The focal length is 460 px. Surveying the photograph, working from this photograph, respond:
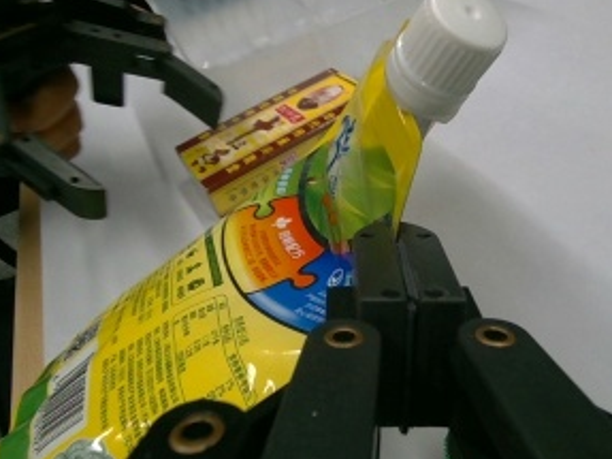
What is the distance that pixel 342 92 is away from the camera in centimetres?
28.7

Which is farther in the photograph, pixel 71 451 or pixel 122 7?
pixel 122 7

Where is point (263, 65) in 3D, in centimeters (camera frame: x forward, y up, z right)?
(31.2, 10.9, -2.8)

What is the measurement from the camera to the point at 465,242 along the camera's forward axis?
0.213 metres

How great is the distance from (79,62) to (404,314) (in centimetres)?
23.5

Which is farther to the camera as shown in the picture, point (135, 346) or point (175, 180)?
point (175, 180)

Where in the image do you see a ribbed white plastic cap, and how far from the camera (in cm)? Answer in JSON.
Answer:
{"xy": [448, 50], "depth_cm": 9.1}

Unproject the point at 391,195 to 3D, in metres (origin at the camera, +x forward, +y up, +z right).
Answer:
(0.121, 0.009, 0.023)

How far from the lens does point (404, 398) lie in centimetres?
8.0

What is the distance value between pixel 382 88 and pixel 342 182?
0.038 m

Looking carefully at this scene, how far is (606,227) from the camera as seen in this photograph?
7.77 inches

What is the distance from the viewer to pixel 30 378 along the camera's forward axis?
0.758 ft

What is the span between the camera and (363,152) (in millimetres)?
126

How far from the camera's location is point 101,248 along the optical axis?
0.921ft

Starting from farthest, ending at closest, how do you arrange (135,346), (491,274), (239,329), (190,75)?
(190,75), (491,274), (135,346), (239,329)

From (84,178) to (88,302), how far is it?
84 mm

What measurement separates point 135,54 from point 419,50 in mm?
193

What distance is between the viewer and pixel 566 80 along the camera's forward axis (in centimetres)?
28.2
